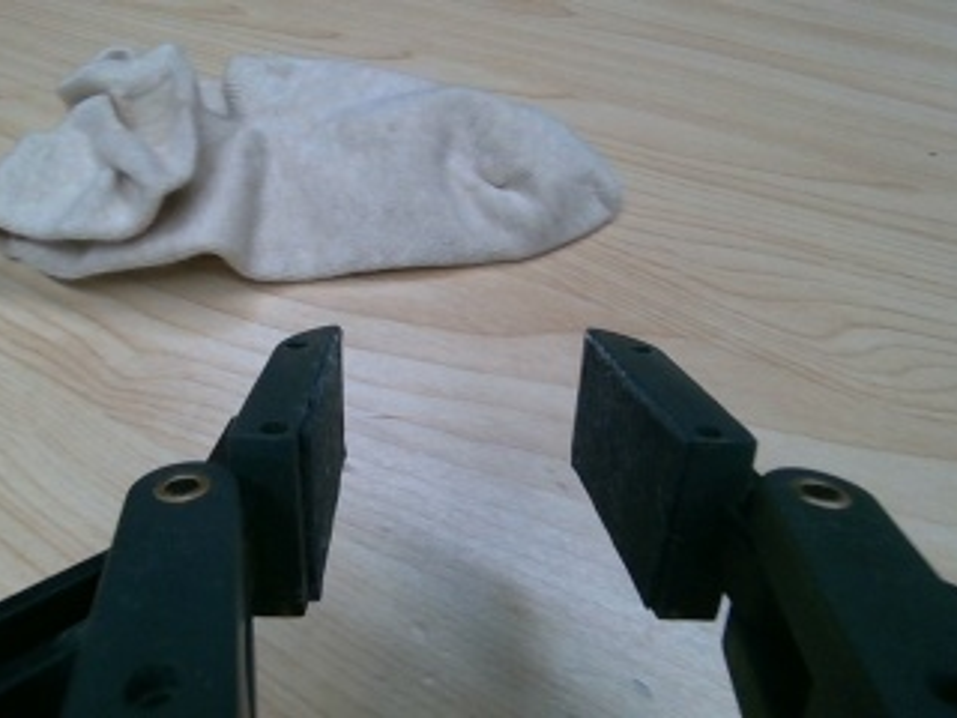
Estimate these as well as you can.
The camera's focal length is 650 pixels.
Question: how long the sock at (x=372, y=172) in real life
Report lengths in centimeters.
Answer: 17.0 centimeters

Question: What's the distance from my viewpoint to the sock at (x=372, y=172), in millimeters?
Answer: 185 millimeters

